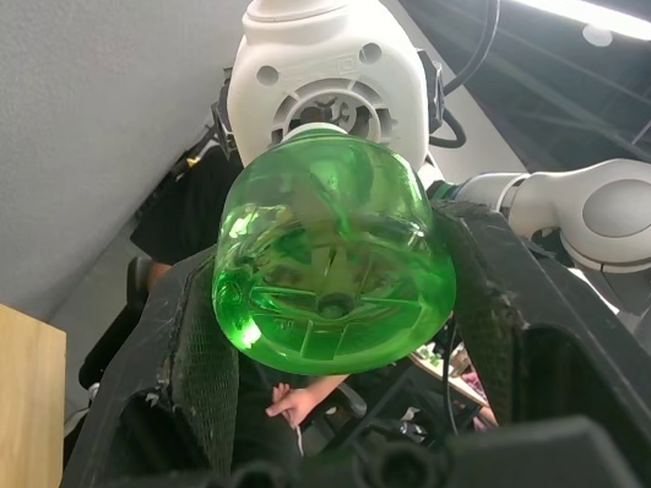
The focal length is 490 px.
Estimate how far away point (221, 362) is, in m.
0.087
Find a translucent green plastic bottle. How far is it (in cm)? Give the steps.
Location: (335, 272)
Edge pixels: (217, 252), (445, 252)
Apparent span = 445 - 217 = 228 px
Real span: about 4.1 cm
Distance = focal length * real span / apparent span = 490 * 4.1 / 228 = 8.8 cm
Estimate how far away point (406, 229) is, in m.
0.083
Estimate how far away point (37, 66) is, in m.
0.595
